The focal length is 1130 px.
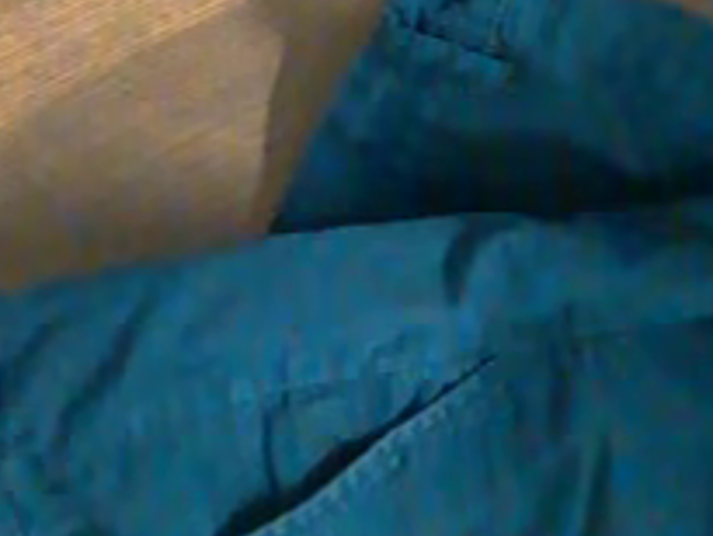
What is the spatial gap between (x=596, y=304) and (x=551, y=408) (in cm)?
3.5

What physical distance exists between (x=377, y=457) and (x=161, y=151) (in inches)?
5.42

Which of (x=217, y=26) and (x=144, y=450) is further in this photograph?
(x=217, y=26)

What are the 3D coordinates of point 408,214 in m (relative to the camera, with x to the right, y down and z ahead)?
(0.016, -0.019, 0.384)

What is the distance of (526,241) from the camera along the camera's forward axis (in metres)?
0.353

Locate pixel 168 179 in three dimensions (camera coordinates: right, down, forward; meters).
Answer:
(-0.068, -0.032, 0.398)

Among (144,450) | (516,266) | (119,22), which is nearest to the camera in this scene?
(144,450)

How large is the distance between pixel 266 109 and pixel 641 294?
5.64 inches

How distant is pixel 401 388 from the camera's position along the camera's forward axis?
0.336 metres

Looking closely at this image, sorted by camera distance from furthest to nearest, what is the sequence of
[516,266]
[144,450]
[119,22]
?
[119,22] > [516,266] > [144,450]

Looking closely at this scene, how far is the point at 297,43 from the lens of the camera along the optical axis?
0.407 m

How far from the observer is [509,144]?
1.224 ft

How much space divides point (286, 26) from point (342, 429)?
0.511 feet

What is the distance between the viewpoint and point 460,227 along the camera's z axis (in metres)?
0.354

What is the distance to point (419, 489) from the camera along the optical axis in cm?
33.7

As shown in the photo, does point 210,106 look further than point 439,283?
Yes

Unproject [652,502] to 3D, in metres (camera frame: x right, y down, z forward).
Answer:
(0.086, 0.068, 0.350)

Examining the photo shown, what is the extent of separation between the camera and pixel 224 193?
40.0 cm

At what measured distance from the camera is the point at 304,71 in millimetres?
406

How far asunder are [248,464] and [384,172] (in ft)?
0.367

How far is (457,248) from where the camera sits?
13.73 inches

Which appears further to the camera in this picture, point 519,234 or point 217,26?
point 217,26

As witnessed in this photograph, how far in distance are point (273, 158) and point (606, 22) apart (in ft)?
0.403
